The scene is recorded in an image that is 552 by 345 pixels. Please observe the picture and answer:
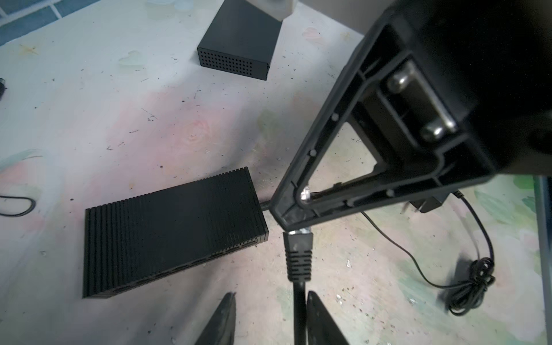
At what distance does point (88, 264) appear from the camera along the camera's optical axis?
0.474 feet

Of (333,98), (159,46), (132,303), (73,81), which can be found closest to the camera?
(333,98)

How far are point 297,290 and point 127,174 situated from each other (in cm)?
21.1

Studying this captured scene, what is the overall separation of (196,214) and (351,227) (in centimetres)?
15.5

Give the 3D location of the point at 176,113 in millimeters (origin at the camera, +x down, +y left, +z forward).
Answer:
(-89, 118, 246)

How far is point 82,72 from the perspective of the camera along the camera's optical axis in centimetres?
26.1

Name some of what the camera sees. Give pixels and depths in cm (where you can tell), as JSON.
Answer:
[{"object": "plug", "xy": [298, 248], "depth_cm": 8.3}, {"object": "cable", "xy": [300, 310]}]

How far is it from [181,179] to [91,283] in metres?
0.11

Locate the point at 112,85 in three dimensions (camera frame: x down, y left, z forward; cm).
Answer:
(-12.8, 20.7, 25.7)

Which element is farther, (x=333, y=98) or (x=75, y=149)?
(x=75, y=149)

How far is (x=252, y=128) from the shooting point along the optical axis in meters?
0.25

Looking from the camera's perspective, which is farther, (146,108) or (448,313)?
(146,108)

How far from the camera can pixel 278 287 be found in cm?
17.4

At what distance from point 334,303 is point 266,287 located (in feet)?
0.20

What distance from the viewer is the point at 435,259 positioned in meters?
0.20

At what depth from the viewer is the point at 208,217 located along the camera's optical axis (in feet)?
0.55

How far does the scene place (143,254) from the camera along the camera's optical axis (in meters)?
0.15

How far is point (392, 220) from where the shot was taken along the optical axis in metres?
0.21
